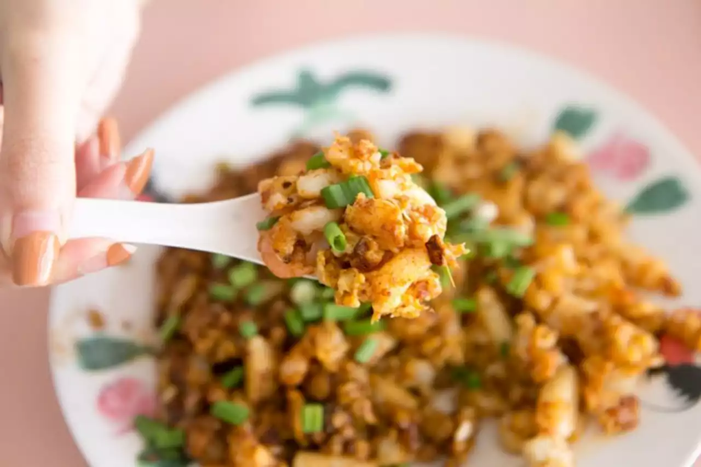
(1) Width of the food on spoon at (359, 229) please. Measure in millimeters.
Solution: 37 mm
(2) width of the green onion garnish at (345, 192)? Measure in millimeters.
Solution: 6 mm
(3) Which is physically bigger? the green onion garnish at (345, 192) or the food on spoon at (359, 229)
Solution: the food on spoon
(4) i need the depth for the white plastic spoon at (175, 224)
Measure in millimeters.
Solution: 295 mm
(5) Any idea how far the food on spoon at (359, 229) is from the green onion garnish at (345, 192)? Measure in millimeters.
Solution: 10 mm
